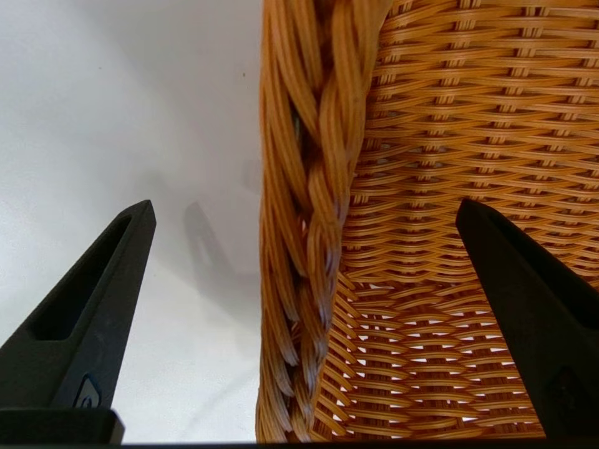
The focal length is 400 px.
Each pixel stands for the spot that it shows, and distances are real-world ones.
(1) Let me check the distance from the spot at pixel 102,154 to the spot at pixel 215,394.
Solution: roughly 15.7 centimeters
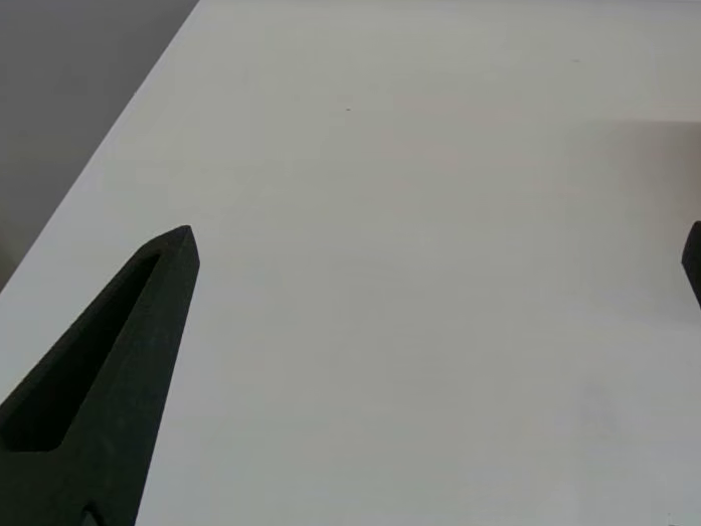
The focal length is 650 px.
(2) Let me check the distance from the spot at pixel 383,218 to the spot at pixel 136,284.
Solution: roughly 32.5 centimeters
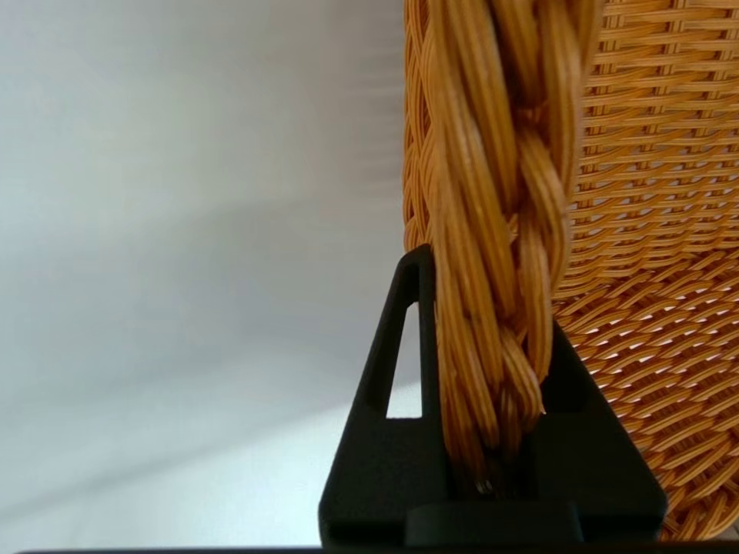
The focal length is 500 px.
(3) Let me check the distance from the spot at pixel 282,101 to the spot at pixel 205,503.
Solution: roughly 18.0 centimeters
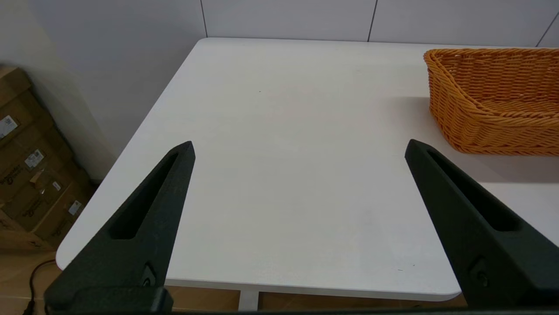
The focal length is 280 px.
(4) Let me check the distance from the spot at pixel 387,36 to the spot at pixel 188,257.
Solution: roughly 66.3 centimeters
